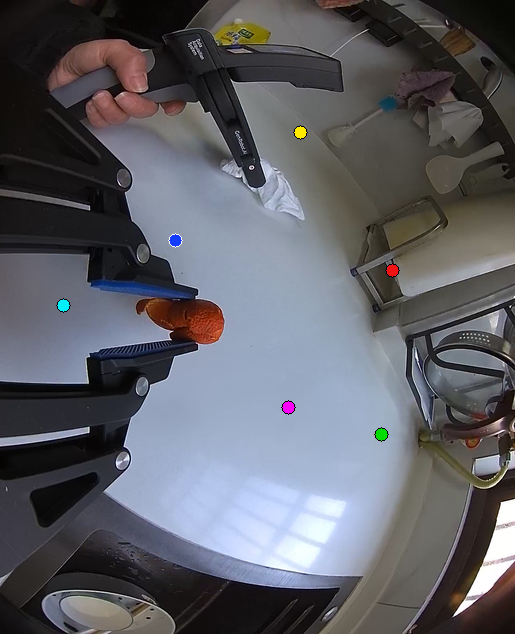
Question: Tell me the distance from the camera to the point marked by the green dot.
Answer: about 273 mm

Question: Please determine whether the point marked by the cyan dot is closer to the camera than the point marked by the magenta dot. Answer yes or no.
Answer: yes

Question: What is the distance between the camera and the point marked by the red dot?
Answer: about 285 mm

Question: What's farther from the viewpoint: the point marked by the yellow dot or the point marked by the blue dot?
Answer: the point marked by the yellow dot

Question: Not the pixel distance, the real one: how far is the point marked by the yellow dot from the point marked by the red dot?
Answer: about 359 mm

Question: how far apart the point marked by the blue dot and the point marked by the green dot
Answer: about 344 mm

